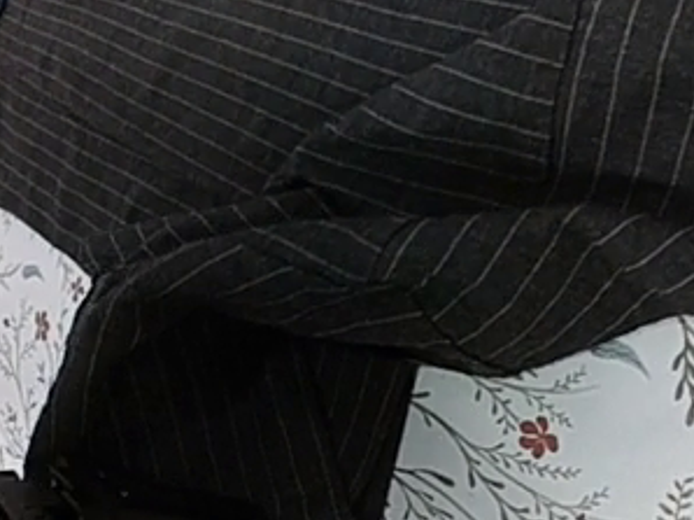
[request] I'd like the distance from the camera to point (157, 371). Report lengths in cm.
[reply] around 27.6 centimetres
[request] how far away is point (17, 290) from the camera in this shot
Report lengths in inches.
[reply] around 19.3 inches
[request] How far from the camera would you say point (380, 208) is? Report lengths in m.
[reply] around 0.272 metres
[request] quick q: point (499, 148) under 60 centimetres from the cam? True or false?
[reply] true
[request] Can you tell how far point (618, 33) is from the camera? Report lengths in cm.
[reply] around 21.2 centimetres
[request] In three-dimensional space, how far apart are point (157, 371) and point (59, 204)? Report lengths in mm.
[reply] around 220 millimetres
